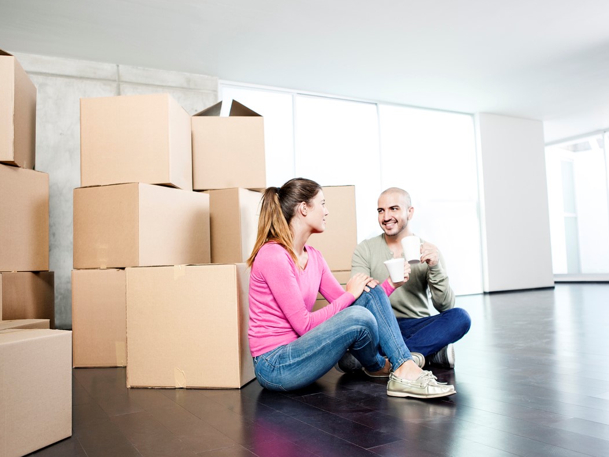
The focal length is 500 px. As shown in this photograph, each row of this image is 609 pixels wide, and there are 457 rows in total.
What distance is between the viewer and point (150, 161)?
2.58 metres

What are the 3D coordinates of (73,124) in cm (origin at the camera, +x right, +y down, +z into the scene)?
(-207, -93, 451)

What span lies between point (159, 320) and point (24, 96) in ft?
4.78

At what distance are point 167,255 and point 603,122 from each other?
772 centimetres

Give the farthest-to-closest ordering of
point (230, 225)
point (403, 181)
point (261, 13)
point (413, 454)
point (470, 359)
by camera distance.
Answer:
point (403, 181) → point (261, 13) → point (230, 225) → point (470, 359) → point (413, 454)

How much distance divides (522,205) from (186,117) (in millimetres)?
5980

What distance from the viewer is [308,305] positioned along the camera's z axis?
1.99 m

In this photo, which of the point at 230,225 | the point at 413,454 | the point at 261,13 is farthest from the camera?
the point at 261,13

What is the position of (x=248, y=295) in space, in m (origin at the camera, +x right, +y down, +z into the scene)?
(-0.24, 0.29, 2.17)

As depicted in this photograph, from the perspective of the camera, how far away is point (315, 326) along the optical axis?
180 centimetres

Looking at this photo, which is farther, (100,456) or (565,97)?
(565,97)

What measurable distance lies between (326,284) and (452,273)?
5092 mm

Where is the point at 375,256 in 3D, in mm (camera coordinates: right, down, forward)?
(333, 133, 2343)

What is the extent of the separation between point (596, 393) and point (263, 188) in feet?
7.13

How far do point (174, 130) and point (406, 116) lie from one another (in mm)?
4437

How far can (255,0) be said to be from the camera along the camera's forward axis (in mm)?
3672

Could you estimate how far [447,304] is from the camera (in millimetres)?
2254

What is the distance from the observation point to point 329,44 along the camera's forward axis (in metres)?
4.51

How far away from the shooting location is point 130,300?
7.24 feet

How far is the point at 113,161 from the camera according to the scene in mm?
2581

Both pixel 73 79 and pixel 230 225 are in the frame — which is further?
pixel 73 79

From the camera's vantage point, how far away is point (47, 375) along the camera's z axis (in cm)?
147

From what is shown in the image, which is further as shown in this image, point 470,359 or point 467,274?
point 467,274
